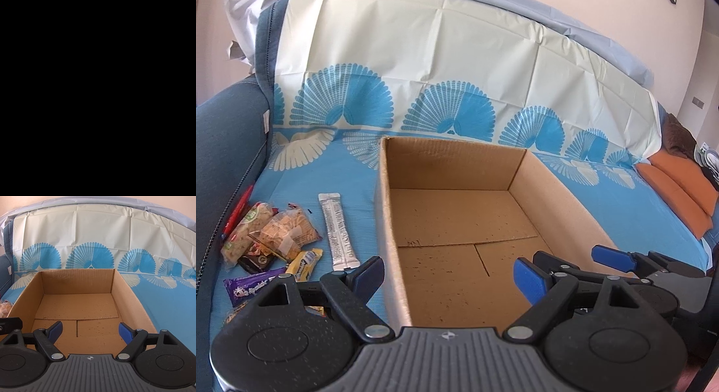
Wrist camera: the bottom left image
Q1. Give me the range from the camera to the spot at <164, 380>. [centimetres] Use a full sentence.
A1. From the lens, the spot at <164, 380> is about 3.4 centimeters away.

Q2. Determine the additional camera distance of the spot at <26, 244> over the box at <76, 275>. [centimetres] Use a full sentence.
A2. The spot at <26, 244> is farther from the camera than the box at <76, 275> by 12.1 centimeters.

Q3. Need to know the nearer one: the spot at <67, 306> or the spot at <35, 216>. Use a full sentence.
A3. The spot at <67, 306> and the spot at <35, 216> differ in depth, and the closer of them is the spot at <67, 306>.

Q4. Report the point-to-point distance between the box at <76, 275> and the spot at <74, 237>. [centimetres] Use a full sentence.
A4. From the box at <76, 275> to the spot at <74, 237> it is 30.5 centimeters.

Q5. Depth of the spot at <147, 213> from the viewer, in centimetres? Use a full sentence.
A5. The camera sees the spot at <147, 213> at a depth of 55.1 centimeters.

